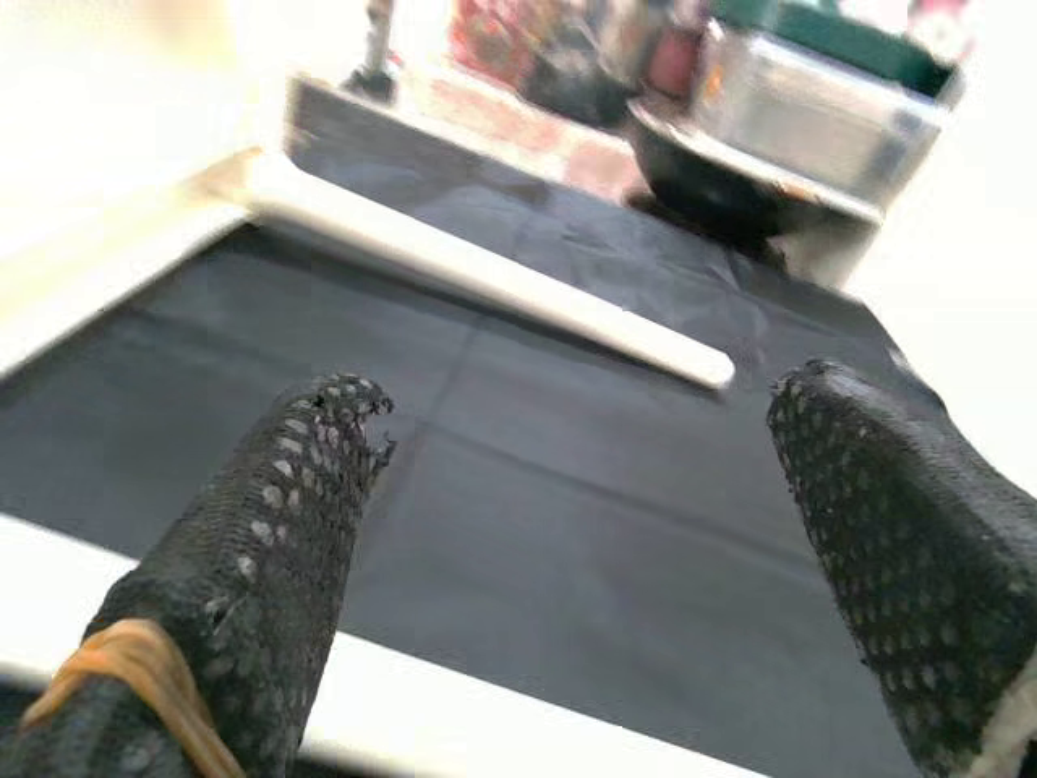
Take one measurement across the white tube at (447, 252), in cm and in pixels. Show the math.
Real span ≈ 37.6 cm
Opposite edges: (248, 176), (731, 361)
Apparent span = √((731 - 248)² + (361 - 176)²) = 517 px
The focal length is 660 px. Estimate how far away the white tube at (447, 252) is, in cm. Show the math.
Depth = focal length × real span / apparent span = 660 × 37.6 / 517 = 48.0 cm
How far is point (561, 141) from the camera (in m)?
1.215
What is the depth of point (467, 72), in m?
1.219
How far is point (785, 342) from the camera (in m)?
0.626
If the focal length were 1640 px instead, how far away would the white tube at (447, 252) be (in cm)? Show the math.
Depth = focal length × real span / apparent span = 1640 × 37.6 / 517 = 119.3 cm
